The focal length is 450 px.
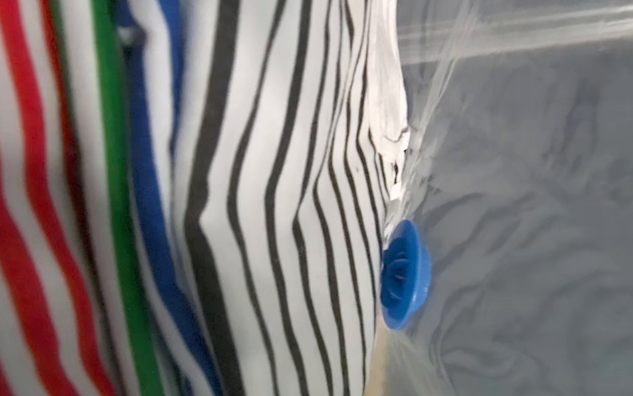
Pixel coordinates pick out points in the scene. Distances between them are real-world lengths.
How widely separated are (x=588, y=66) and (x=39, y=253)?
724 millimetres

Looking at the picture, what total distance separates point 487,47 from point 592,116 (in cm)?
16.9

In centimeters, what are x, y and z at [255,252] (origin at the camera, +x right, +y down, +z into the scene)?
(-1.6, 1.3, 11.2)

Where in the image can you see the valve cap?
(403, 275)

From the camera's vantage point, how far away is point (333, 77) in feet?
0.453

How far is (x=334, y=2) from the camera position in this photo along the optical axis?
13.1 centimetres

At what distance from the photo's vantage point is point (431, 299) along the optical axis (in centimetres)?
61.1

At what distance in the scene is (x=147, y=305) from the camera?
93 mm

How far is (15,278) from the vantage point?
0.070 meters

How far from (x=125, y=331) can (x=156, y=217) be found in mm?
25

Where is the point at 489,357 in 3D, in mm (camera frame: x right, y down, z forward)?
(217, 189, 575)

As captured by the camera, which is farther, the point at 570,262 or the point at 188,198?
the point at 570,262

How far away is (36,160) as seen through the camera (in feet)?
0.235

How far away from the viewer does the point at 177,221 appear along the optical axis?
8.9 cm

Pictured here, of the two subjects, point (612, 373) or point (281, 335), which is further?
point (612, 373)

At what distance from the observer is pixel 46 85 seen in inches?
2.81

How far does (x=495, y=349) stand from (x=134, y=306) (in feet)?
1.884

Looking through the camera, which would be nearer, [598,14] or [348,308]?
[348,308]
